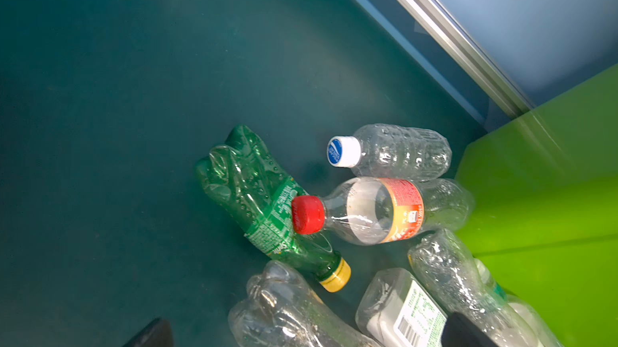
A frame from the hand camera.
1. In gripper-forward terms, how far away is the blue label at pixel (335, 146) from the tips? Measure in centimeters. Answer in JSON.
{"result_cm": 18.6}
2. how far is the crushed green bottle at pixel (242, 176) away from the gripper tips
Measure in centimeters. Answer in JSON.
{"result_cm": 12.2}
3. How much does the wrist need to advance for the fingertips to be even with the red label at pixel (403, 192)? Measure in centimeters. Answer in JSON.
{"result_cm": 14.6}
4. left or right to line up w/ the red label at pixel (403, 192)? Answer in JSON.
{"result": "right"}
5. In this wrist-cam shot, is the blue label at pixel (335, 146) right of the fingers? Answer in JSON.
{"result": true}
